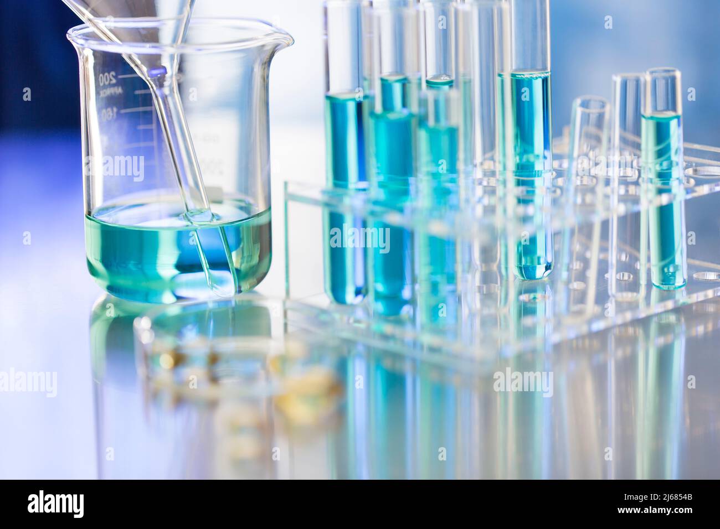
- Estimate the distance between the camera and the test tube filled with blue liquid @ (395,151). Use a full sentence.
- The test tube filled with blue liquid @ (395,151) appears at a camera distance of 57 cm.
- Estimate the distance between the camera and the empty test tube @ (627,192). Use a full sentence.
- The empty test tube @ (627,192) appears at a camera distance of 58 cm.
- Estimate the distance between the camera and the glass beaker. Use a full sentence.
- The glass beaker appears at a camera distance of 62 cm.
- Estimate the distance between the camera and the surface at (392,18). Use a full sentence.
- The surface at (392,18) appears at a camera distance of 57 cm.
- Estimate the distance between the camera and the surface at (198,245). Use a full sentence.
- The surface at (198,245) appears at a camera distance of 59 cm.
